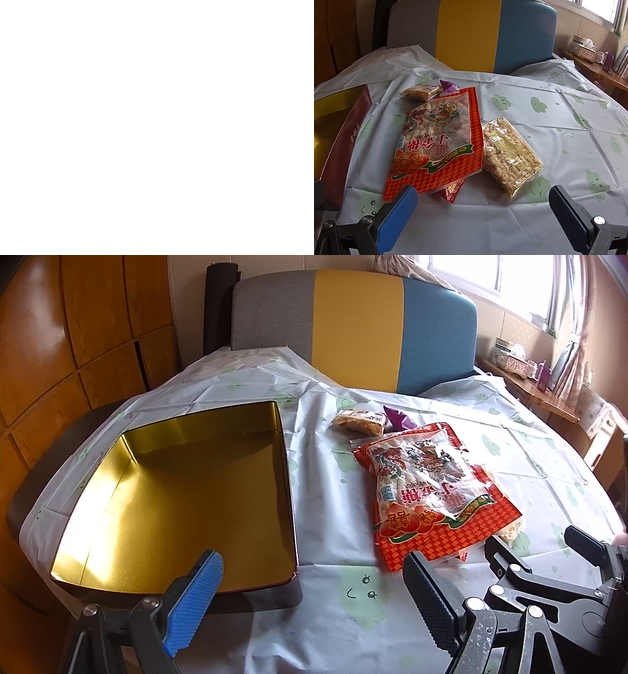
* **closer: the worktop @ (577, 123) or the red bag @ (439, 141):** the red bag
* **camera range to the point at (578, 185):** 198 mm
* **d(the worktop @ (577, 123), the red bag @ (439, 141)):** 324 mm
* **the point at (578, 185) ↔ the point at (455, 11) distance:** 1020 mm
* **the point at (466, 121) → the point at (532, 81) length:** 358 mm
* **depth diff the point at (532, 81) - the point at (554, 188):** 378 mm
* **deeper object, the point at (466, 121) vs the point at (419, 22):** the point at (419, 22)
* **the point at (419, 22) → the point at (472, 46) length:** 384 mm
